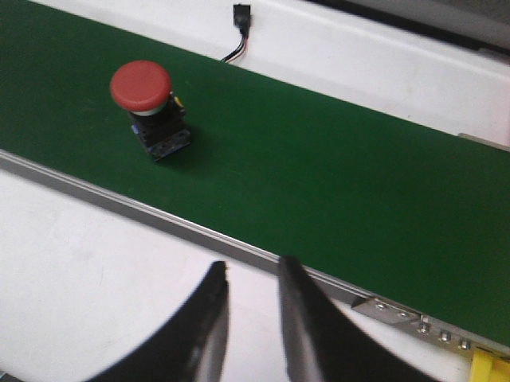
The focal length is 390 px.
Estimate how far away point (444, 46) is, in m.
0.448
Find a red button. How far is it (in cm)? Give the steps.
Location: (140, 85)
Endpoints: (110, 85), (170, 85)
Size in the image = 170 - 110 = 60 px
Actual size ≈ 3.5 cm
Depth = focal length × actual size / size in the image = 390 × 3.5 / 60 = 22.8 cm
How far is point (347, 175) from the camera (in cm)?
30.7
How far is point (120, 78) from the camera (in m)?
0.235
